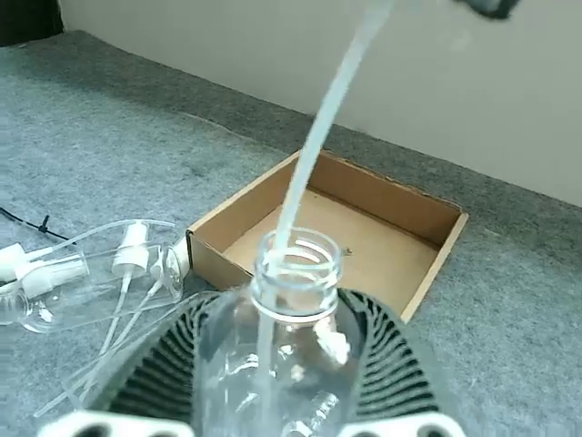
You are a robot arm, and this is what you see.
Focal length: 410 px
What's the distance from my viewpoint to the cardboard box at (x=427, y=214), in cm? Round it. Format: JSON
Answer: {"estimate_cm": 35}
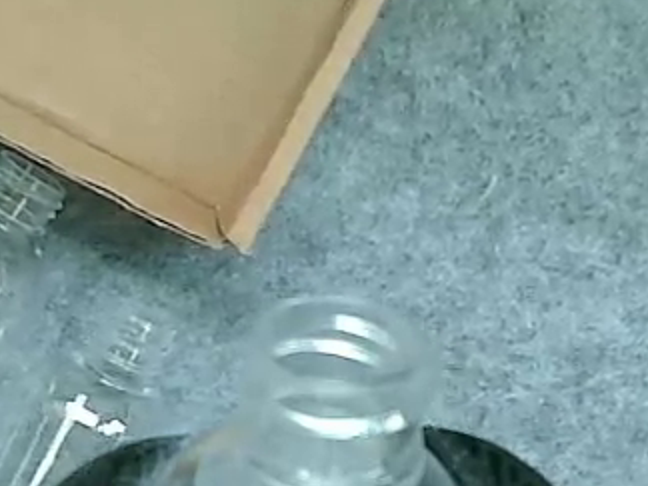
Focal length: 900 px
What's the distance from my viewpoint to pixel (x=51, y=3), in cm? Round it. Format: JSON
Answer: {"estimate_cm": 23}
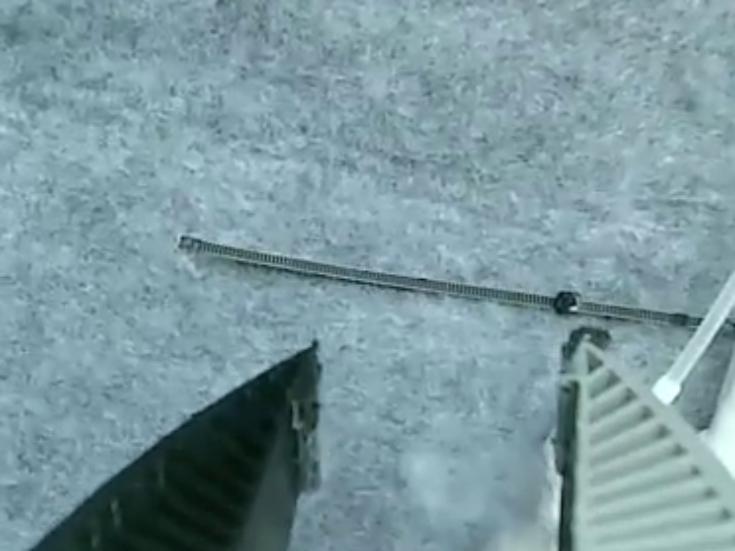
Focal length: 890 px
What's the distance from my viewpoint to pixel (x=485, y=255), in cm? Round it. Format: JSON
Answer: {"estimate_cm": 18}
